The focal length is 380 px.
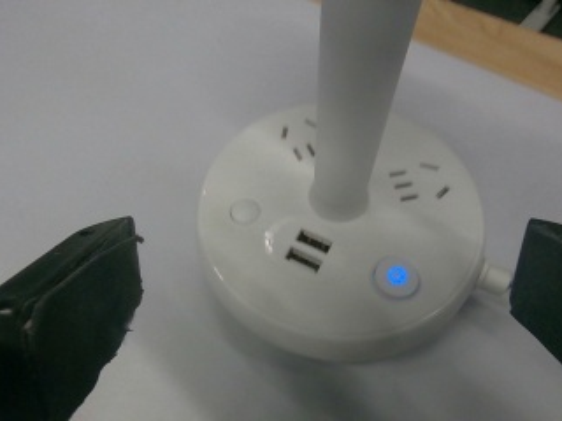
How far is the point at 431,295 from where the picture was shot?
13.2cm

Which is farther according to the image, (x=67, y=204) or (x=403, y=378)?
(x=67, y=204)

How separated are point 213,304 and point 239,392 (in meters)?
0.037

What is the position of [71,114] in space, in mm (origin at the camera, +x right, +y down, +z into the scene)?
(-125, -57, 228)

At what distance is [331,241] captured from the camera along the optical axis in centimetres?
14.4

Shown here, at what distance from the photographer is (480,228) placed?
14.5cm

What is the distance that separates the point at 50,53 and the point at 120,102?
7.9 cm

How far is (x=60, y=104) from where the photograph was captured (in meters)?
0.233

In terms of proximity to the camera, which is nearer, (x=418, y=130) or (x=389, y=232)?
(x=389, y=232)

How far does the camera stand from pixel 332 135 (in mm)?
117

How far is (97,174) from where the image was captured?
0.666 ft

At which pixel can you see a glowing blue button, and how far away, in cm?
(396, 274), 13.6 cm

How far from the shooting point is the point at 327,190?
0.459 feet

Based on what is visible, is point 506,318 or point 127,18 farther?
point 127,18

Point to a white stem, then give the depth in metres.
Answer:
(359, 97), 0.102 metres

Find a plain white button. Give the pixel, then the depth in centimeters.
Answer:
(244, 213), 15.2 centimeters

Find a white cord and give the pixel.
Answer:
[497,279]

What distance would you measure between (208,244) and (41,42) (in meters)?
0.228

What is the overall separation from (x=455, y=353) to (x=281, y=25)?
0.771 ft

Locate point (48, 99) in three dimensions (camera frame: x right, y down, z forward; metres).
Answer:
(-0.144, -0.069, 0.236)

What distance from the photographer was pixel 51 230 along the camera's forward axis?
18.5 centimetres
